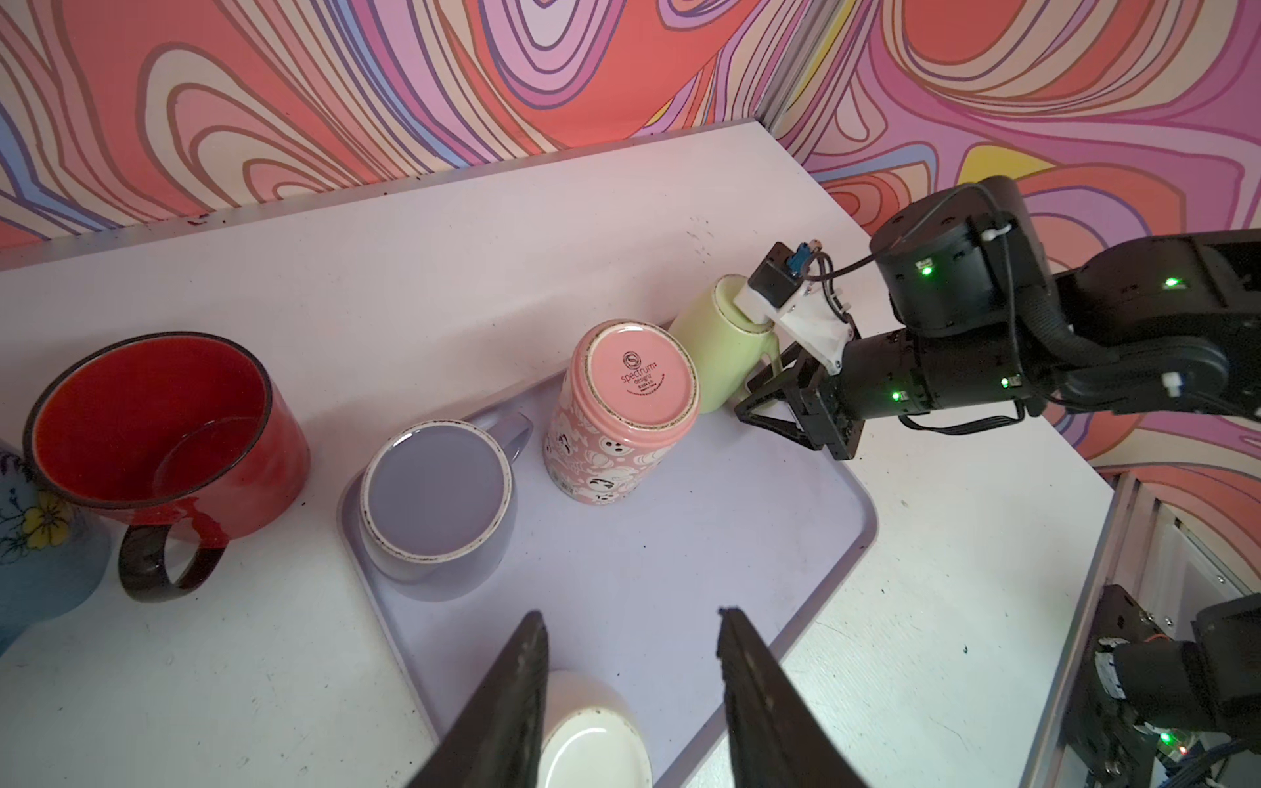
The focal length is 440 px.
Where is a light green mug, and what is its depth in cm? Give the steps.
Pixel: (724, 343)
Edges: (696, 298), (744, 381)
Size in the image = √((744 − 696)² + (381 − 298)²) = 96 px
Physical size ≈ 7.9 cm
Distance from the camera = focal length × physical size ÷ size in the image = 440 × 7.9 ÷ 96 = 36.2 cm
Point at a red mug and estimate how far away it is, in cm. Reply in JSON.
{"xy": [164, 438], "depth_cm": 26.4}
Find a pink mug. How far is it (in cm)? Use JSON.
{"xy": [628, 406], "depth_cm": 26.0}
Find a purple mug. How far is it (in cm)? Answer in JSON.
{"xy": [435, 490], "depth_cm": 23.4}
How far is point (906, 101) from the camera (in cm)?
63.3
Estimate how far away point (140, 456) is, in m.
0.254
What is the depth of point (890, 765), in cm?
32.4
